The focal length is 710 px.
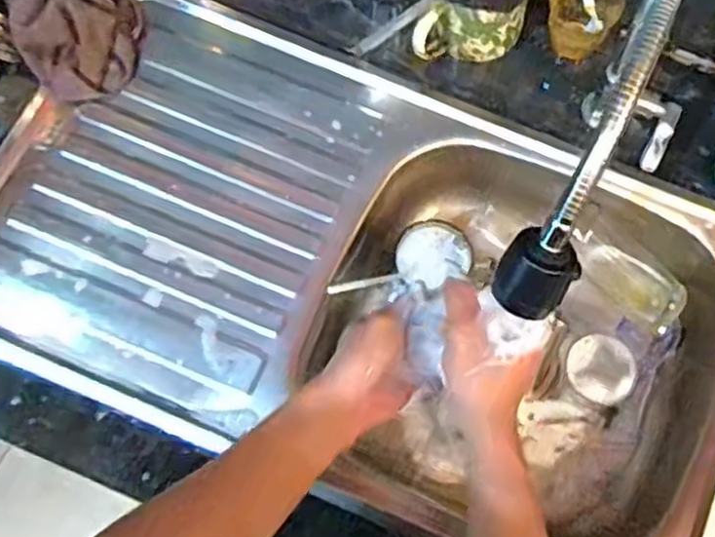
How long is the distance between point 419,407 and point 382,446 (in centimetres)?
5.6

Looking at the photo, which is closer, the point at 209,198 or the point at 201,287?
the point at 201,287

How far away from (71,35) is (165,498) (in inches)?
18.04

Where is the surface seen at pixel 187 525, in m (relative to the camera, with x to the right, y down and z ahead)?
(-0.105, 0.165, 0.486)

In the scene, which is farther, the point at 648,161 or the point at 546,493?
the point at 546,493

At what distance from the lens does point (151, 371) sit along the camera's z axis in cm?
68.3

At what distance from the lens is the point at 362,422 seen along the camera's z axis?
1.828ft

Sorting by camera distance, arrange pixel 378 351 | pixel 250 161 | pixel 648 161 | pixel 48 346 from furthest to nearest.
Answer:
1. pixel 250 161
2. pixel 48 346
3. pixel 648 161
4. pixel 378 351

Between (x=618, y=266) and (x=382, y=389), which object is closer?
(x=382, y=389)

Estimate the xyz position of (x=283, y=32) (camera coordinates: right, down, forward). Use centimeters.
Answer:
(-7.9, -26.6, 81.2)

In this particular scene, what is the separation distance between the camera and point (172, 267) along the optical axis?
0.683 m

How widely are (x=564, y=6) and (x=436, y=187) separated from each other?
0.761 ft

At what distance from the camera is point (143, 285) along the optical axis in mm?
688

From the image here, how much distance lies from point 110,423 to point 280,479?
0.209m

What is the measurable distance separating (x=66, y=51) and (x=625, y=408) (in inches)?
26.07

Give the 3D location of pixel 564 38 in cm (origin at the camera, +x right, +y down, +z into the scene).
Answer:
(21.4, -23.7, 69.8)

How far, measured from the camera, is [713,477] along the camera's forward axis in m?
0.589

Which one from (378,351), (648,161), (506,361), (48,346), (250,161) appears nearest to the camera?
(506,361)

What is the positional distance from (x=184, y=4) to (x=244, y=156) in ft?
0.578

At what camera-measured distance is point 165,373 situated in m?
0.685

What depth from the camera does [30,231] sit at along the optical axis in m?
0.707

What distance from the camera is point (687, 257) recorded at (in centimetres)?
71.3

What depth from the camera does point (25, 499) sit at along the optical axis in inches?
59.95
